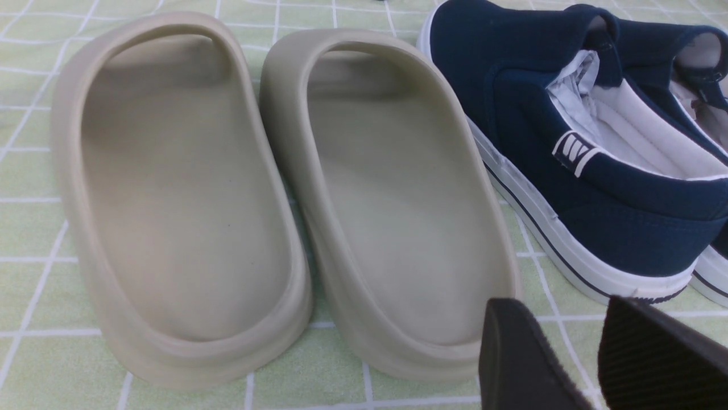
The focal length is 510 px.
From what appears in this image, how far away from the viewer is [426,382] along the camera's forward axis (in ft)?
0.76

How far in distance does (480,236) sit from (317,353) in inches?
4.19

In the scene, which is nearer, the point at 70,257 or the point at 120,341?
the point at 120,341

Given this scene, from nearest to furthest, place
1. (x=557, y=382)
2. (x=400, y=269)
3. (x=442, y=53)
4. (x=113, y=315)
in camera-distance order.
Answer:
(x=557, y=382)
(x=113, y=315)
(x=400, y=269)
(x=442, y=53)

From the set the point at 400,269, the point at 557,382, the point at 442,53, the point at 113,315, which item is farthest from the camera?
the point at 442,53

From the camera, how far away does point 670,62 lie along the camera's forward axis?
1.070 feet

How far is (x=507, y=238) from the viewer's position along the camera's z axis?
0.27 metres

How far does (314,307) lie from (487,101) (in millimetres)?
169

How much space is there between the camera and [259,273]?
0.830 feet

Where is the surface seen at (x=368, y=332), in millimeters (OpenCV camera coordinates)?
(1, 53, 226)

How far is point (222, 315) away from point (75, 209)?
0.254 ft

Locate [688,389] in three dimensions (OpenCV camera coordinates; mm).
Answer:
(56, 31, 90)

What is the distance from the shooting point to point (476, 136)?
34.4 centimetres

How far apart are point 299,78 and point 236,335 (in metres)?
0.12

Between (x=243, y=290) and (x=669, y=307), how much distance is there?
0.24m

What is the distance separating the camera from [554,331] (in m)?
0.28

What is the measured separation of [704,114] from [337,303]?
29.7 centimetres

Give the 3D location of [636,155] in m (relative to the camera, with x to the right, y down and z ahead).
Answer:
(0.166, -0.035, 0.317)

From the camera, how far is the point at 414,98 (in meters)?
0.32

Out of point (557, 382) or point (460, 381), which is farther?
point (460, 381)

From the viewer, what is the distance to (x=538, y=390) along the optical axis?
3.08 inches

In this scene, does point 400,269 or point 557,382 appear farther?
point 400,269

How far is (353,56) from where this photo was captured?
337 millimetres
